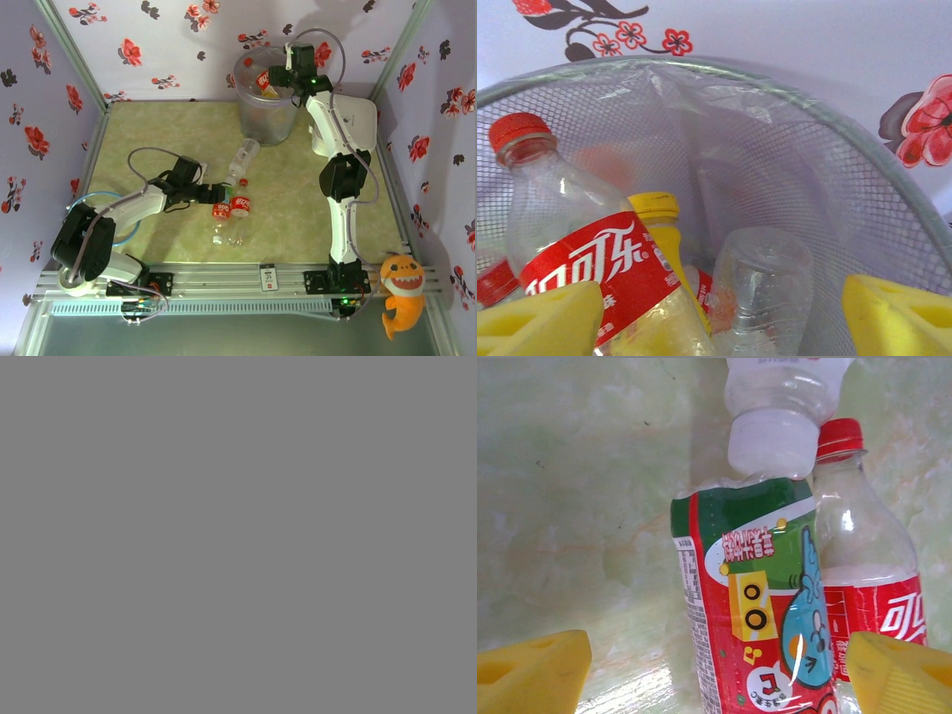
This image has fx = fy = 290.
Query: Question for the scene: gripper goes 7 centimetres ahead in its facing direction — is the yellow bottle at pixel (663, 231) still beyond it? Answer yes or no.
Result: yes
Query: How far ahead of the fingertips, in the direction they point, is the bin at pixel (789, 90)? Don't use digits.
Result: eight centimetres
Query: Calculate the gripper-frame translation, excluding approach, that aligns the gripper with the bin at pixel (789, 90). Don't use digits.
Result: right by four centimetres and up by five centimetres
